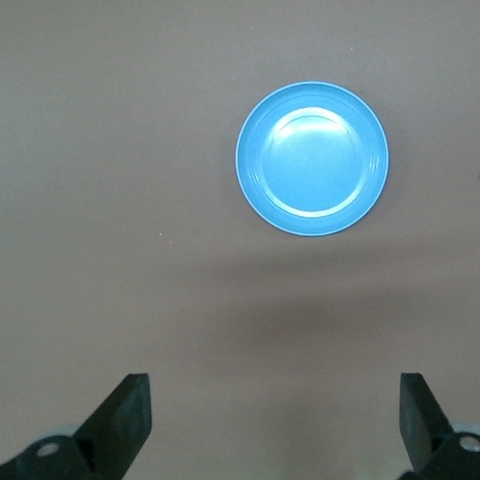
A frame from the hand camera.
<question>What's the camera depth reading for the blue plate at column 313, row 155? Tell me briefly.</question>
<answer>Estimated at 56.2 cm.</answer>
<question>Is the blue plate at column 313, row 155's width under 40 cm?</question>
<answer>yes</answer>
